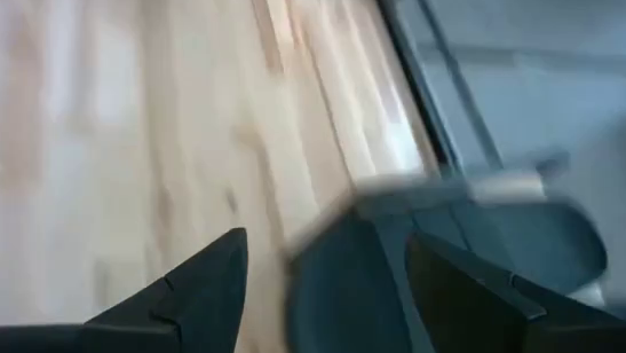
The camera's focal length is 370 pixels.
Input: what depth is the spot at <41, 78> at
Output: Maybe 36.7 cm.
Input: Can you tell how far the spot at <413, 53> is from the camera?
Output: The camera is 55.8 cm from the spot at <413, 53>.
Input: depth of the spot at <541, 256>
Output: Approximately 24.9 cm.
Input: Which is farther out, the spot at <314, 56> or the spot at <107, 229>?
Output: Looks like the spot at <314, 56>.
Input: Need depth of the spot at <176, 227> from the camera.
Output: 35.3 cm, roughly.
